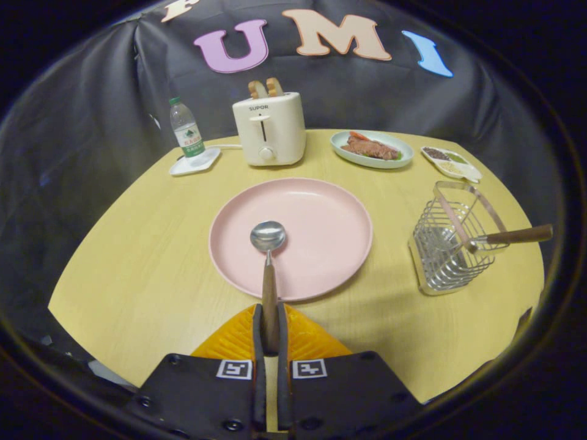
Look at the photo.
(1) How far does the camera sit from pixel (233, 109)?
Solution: 32.2 centimetres
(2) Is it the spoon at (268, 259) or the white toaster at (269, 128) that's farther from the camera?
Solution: the white toaster
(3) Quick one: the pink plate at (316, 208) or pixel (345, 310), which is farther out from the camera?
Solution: the pink plate at (316, 208)
